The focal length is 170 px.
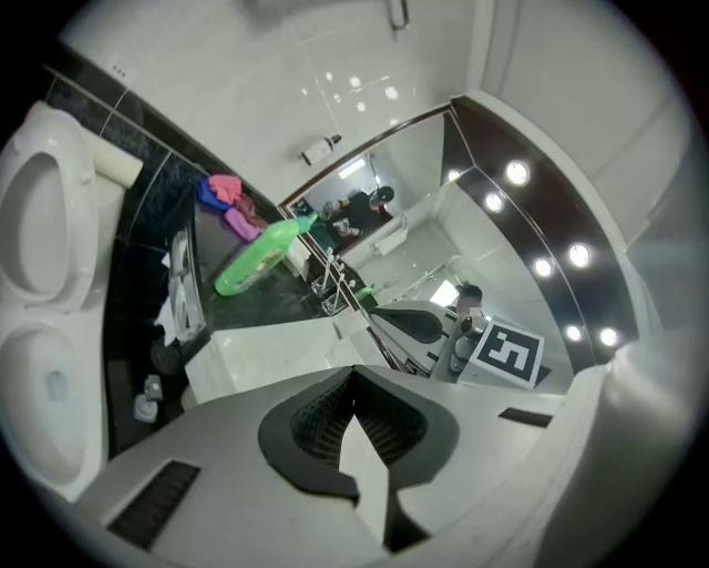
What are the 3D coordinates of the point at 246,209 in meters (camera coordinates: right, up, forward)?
(-0.369, 0.255, 0.516)

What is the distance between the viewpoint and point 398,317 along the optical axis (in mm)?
206

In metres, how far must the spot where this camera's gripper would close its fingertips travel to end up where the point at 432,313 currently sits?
0.131

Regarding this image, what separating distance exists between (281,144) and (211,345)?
0.642 meters

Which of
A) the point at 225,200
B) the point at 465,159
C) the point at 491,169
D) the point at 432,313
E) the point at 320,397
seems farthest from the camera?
the point at 465,159

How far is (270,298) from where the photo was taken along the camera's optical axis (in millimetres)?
446

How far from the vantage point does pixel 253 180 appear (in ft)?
1.732

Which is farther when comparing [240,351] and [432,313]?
[240,351]

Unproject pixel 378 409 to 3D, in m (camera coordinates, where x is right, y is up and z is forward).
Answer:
(0.016, -0.071, 0.078)

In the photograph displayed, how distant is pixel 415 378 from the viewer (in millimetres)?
85

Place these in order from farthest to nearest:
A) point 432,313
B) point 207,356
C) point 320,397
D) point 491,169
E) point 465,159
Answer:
point 465,159 > point 491,169 > point 207,356 > point 432,313 > point 320,397

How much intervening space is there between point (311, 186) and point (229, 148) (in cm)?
37.4

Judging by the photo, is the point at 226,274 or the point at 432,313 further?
the point at 226,274

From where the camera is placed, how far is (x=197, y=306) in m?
0.280

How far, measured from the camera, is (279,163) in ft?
1.745

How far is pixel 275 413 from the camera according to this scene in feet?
0.183

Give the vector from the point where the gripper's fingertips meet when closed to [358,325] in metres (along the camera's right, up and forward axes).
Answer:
(0.027, -0.139, 0.588)

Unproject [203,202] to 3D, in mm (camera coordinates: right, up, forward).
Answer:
(-430, 229, 371)

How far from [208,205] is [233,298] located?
32.2cm

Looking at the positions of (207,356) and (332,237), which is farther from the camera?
(332,237)

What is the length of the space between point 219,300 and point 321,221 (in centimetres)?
61.1

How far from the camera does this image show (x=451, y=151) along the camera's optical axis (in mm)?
760

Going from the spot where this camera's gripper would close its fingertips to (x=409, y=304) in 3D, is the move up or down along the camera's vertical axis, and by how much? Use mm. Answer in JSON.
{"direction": "up", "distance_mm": 22}

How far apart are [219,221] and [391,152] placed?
0.792 metres

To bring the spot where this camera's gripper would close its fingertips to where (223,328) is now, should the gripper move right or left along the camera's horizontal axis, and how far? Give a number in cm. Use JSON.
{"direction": "left", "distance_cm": 24.1}

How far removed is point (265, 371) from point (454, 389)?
336 millimetres

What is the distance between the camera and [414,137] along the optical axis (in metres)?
0.661
